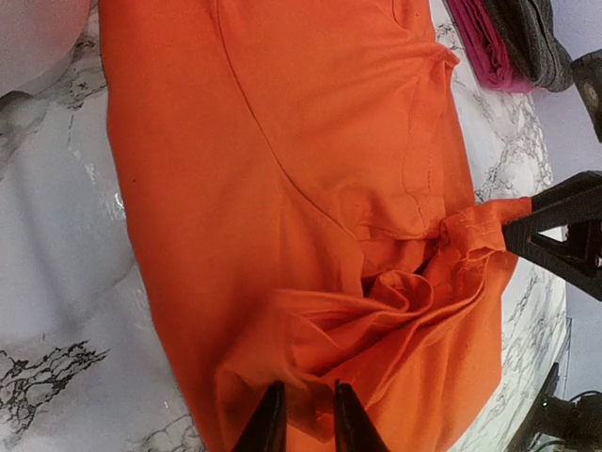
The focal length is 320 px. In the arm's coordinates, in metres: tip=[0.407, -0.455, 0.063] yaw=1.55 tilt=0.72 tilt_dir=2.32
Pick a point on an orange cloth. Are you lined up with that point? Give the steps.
Orange cloth: pixel (285, 134)
Going straight down, the gripper lands at: (296, 388)
Gap right in the picture ≈ 0.013 m (measured parallel to the ground, though from here the point appears left of the landing spot)
Gap up in the picture ≈ 0.098 m
Picture right, in the arm's axes = (cos(yaw), sin(yaw)) = (cos(1.55), sin(1.55)) = (0.021, 1.000)
Picture up, in the arm's axes = (-sin(yaw), cos(yaw)) = (-1.000, 0.021)
Move = gap right · picture right + gap up · picture up = 0.013 · (0.021, 1.000) + 0.098 · (-1.000, 0.021) = (-0.098, 0.015) m
New position = tip + move = (0.407, -0.455) + (-0.098, 0.015) = (0.309, -0.440) m
Length of the move = √((-0.098)² + 0.015²) = 0.099 m
Lined up (within 0.02 m)? 0.099 ≥ 0.02, so no
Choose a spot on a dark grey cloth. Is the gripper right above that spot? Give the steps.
Dark grey cloth: pixel (523, 23)
Going straight down, the gripper lands at: (296, 388)
Gap right in the picture ≈ 0.212 m
Gap up in the picture ≈ 0.238 m
Picture right, in the arm's axes = (cos(yaw), sin(yaw)) = (cos(1.55), sin(1.55)) = (0.021, 1.000)
Picture up, in the arm's axes = (-sin(yaw), cos(yaw)) = (-1.000, 0.021)
Move = gap right · picture right + gap up · picture up = 0.212 · (0.021, 1.000) + 0.238 · (-1.000, 0.021) = (-0.234, 0.217) m
New position = tip + move = (0.407, -0.455) + (-0.234, 0.217) = (0.173, -0.238) m
Length of the move = √((-0.234)² + 0.217²) = 0.319 m
Lined up (within 0.02 m)? 0.319 ≥ 0.02, so no
